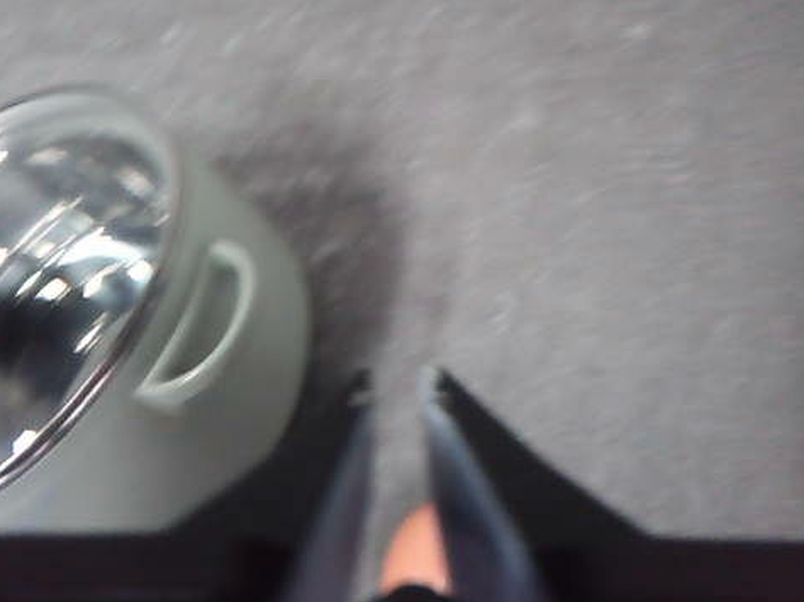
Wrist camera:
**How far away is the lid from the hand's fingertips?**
~37.8 centimeters

